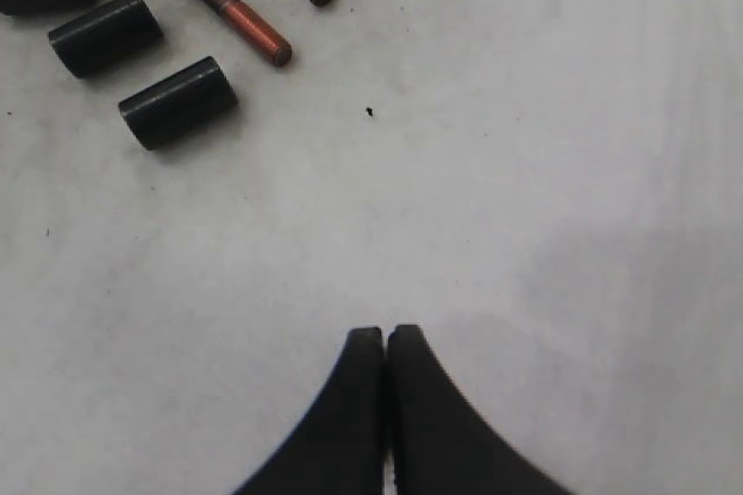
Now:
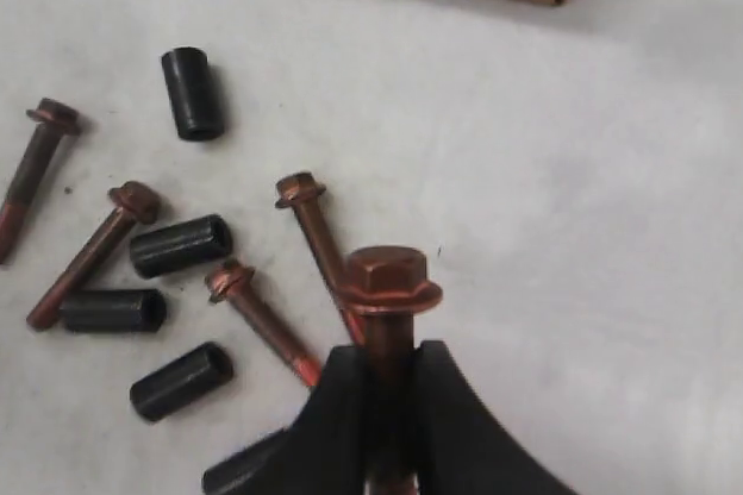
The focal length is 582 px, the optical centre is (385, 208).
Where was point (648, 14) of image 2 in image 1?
out of view
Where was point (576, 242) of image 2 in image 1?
out of view
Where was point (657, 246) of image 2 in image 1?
out of view
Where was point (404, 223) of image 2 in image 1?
out of view
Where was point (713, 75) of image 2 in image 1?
out of view
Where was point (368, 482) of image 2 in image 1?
on the gripper
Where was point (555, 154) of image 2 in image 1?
out of view
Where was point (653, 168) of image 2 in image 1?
out of view
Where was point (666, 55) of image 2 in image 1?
out of view
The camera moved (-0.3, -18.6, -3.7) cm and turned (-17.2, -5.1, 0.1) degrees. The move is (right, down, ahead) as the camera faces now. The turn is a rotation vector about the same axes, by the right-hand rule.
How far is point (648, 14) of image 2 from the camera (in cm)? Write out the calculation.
Match in image 1: out of view, so can't triangulate
Depth ≈ 21.2 cm
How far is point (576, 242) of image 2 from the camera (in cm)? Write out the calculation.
Match in image 1: out of view, so can't triangulate
Depth ≈ 20.9 cm
